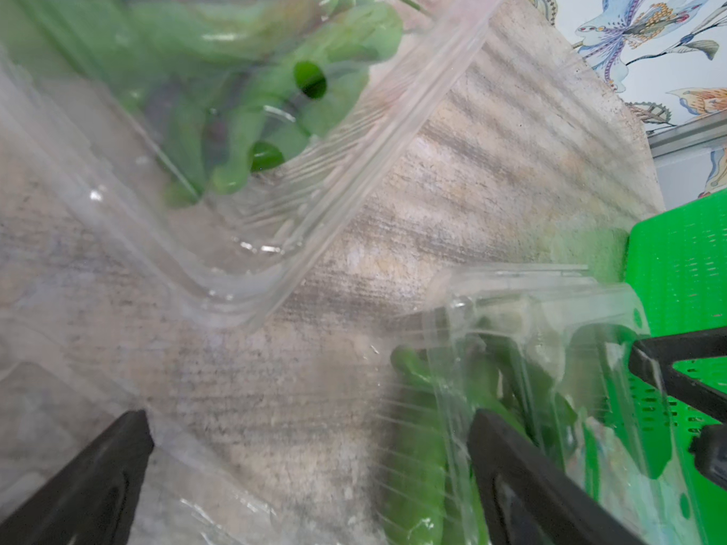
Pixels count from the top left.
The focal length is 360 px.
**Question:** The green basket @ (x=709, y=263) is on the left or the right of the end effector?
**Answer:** right

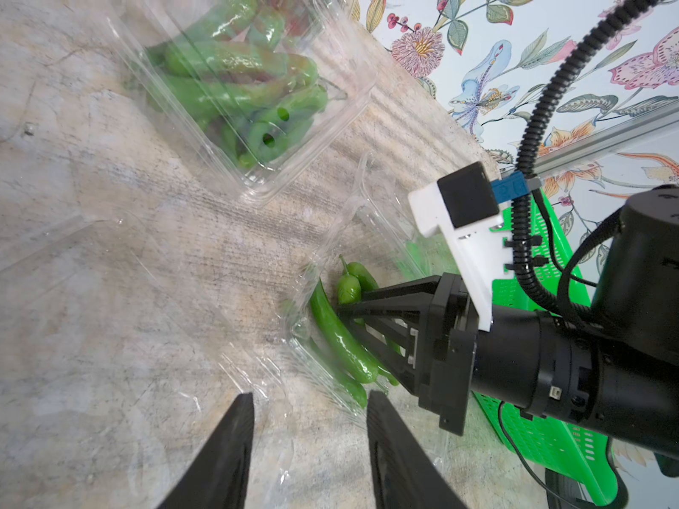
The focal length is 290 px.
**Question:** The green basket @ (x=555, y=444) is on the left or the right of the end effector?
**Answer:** right

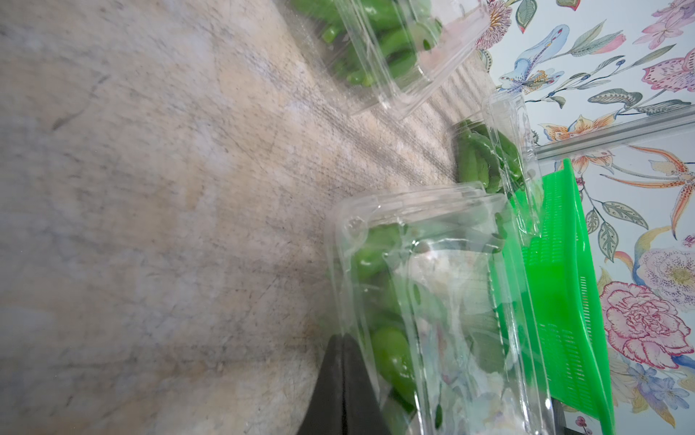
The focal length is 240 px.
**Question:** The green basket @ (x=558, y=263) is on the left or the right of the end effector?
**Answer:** right

